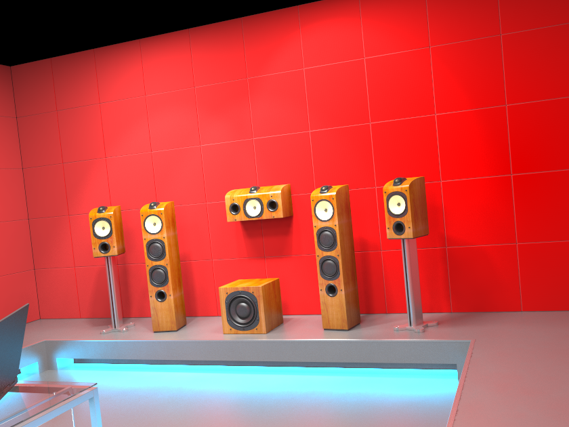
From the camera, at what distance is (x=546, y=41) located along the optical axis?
164 inches

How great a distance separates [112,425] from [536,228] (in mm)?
3134

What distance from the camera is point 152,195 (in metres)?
5.43

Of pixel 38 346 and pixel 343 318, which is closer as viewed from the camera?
pixel 343 318

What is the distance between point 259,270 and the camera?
5097 millimetres

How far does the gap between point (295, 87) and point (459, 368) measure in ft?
8.17

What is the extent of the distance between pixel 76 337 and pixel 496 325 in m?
3.30

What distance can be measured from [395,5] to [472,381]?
2.86 meters

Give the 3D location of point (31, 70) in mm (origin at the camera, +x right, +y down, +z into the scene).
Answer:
(-2430, -1376, 5831)

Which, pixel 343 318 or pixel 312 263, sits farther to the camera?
pixel 312 263

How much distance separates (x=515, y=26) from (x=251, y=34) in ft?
6.71

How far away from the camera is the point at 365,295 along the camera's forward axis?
4.77m

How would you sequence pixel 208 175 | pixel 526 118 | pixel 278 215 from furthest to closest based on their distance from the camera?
pixel 208 175
pixel 278 215
pixel 526 118

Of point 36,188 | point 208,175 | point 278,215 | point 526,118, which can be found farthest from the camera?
point 36,188

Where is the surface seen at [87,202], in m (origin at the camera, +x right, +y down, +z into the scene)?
(-1.86, -0.10, 5.70)

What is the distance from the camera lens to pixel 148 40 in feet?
17.5

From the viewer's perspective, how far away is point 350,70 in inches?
185

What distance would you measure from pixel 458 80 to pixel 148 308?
10.9 feet

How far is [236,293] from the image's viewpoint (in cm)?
450

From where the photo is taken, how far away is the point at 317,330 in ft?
14.4

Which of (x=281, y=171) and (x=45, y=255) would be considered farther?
(x=45, y=255)

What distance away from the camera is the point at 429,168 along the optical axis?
14.8 ft

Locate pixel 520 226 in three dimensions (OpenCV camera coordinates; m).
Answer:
(1.70, 0.10, 4.31)
